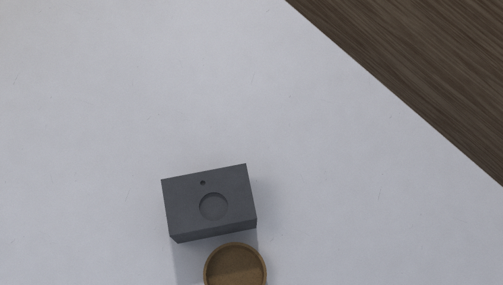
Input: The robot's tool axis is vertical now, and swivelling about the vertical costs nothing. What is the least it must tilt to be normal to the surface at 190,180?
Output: 0°
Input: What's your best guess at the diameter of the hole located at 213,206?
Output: 31 mm
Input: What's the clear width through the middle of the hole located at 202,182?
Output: 6 mm
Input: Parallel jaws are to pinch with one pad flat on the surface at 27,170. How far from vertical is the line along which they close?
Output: 0°
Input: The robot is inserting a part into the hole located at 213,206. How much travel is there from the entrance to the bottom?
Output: 5 mm
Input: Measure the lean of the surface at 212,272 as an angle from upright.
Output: 89°
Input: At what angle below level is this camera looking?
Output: 73°
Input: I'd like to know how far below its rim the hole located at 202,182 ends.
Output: 3 mm
